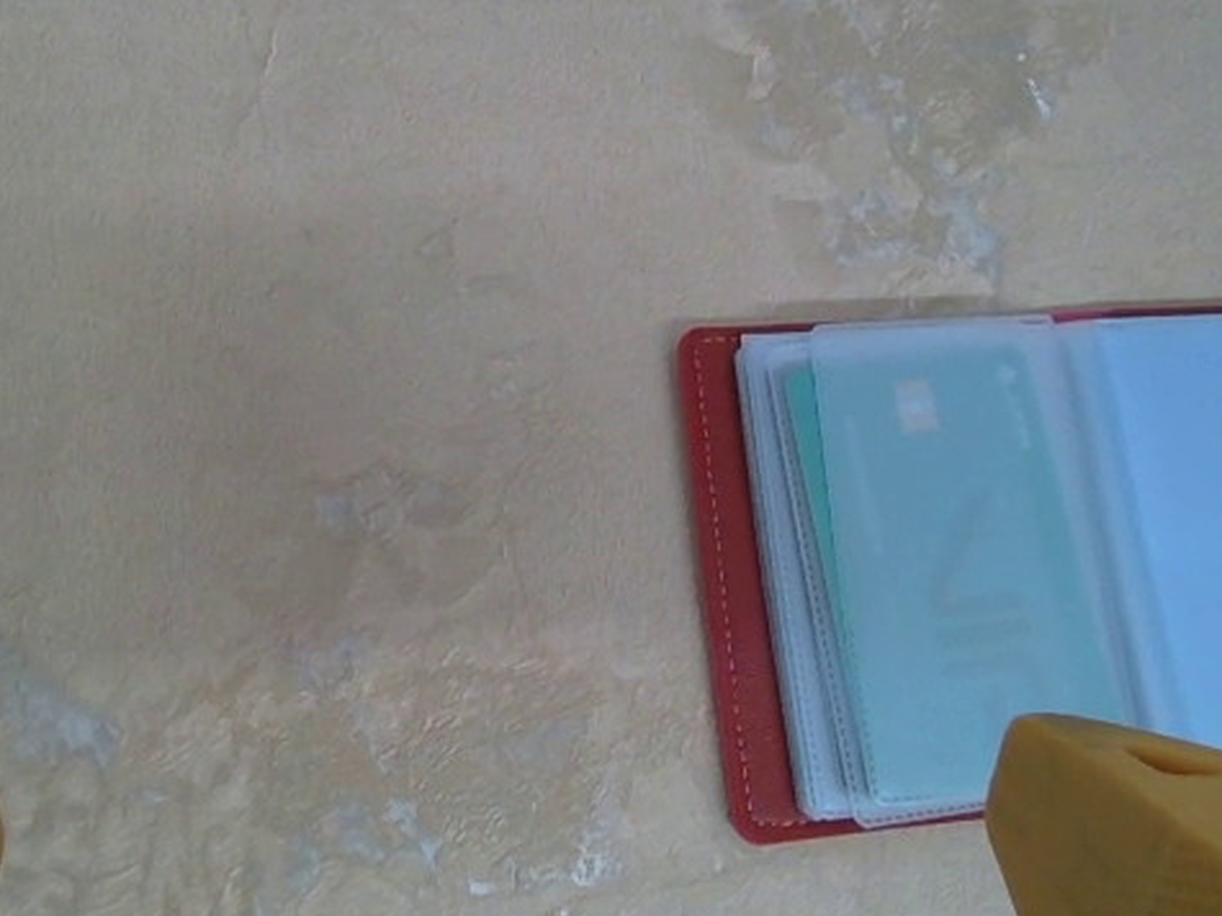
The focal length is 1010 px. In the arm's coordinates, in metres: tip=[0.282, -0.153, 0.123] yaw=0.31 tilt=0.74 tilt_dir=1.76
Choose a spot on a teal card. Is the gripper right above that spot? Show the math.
Teal card: at (948, 569)
Where the gripper would land: (420, 729)
Error right in the picture ~ 0.106 m
Error up in the picture ~ 0.031 m
Picture right, in the arm's axes = (cos(yaw), sin(yaw)) = (cos(0.31), sin(0.31)) = (0.952, 0.305)
Picture up, in the arm's axes = (-sin(yaw), cos(yaw)) = (-0.305, 0.952)
Move = error right * picture right + error up * picture up = 0.106 * (0.952, 0.305) + 0.031 * (-0.305, 0.952) = (0.091, 0.062) m
Target = tip + move = (0.282, -0.153) + (0.091, 0.062) = (0.373, -0.091) m
Distance to move = sqrt(0.091**2 + 0.062**2) = 0.110 m
Lined up (within 0.02 m)? 0.110 >= 0.02, so no
